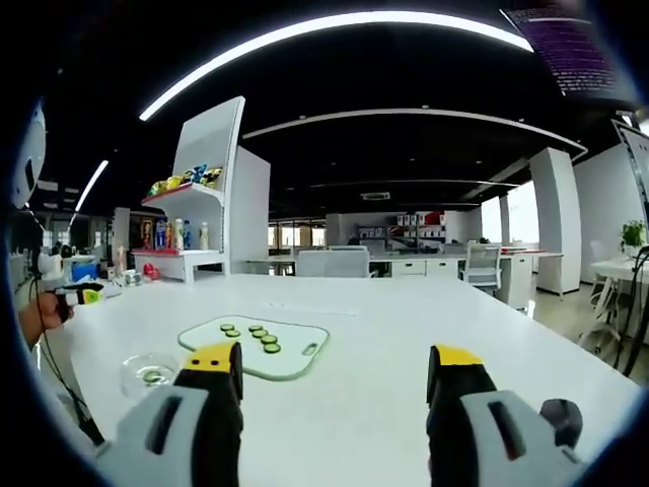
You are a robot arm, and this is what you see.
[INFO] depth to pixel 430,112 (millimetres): 2231
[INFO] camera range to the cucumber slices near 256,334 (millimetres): 376
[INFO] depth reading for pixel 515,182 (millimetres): 3820
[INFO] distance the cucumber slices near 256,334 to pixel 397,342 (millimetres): 274
